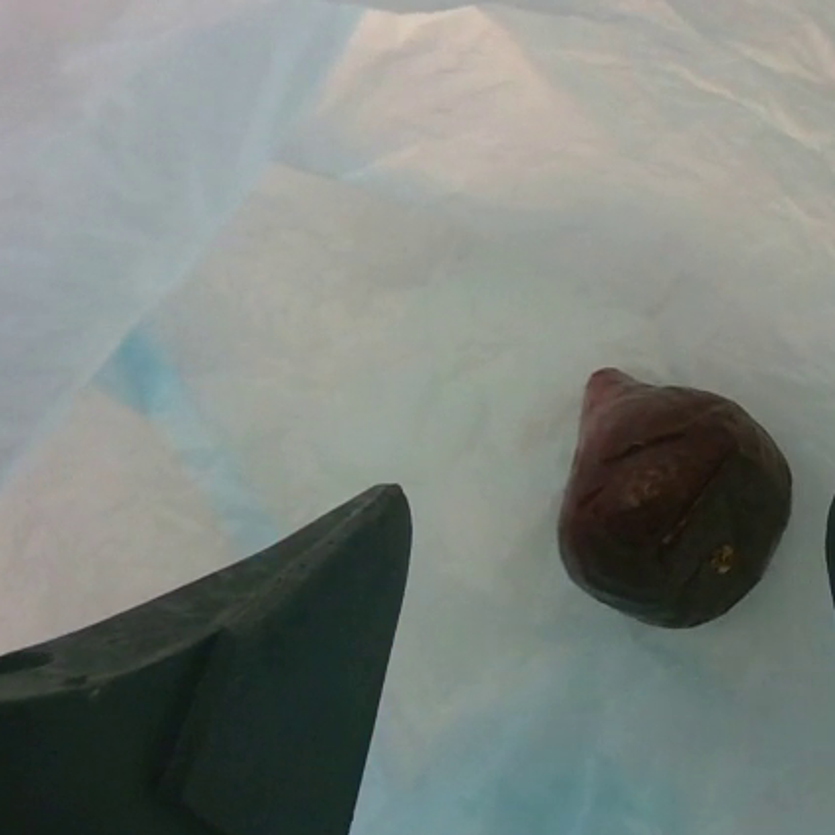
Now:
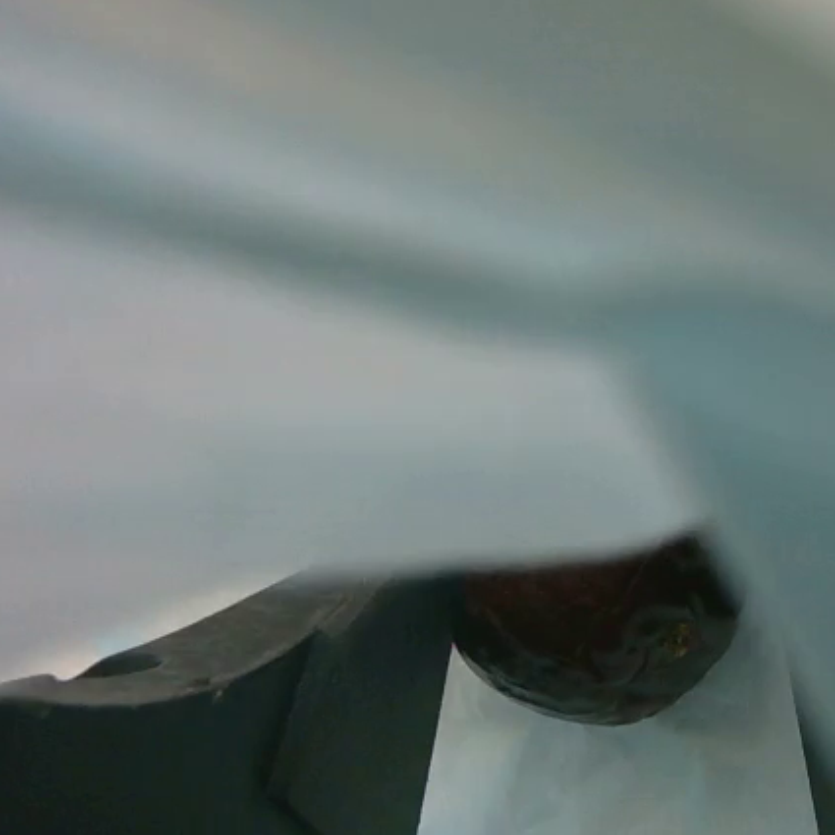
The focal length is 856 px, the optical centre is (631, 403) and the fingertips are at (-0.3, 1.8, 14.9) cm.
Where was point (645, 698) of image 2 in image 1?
[695, 603]
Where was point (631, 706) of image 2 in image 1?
[686, 606]
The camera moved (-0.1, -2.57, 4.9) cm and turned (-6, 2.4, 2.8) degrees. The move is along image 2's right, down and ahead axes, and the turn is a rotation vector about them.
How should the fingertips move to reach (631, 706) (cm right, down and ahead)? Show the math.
Same point in image 1: (686, 606)
Lens distortion: small
Without the rotation = (686, 606) rotated by (6, -2.4, -2.8) degrees = (657, 511)
Shift in y = 511 - 706 = -195 px
Pixels from centre = 511 - 403 = 108 px
Depth = (focal length * move down - pixels from centre * move ahead) / shift = (856 * (-2.57) - 108 * 4.9) / (-195) = (-2199.92 - 529.2) / (-195) = -2729.12 / (-195) = 14.0 cm
Right of the camera = (x - centre x) * depth / focal length = (631 - 631) * 14.0 / 856 = 0.0 cm
Down from the camera = (y - centre y) * depth / focal length = (706 - 403) * 14.0 / 856 = 5.0 cm
Offset = (right, down, depth) - fingertips = (0.0, 5.0, 14.0) - (-0.3, 1.8, 14.9) = (0.3, 3.2, -0.9) cm
Is that point where the fingertips would close? maybe
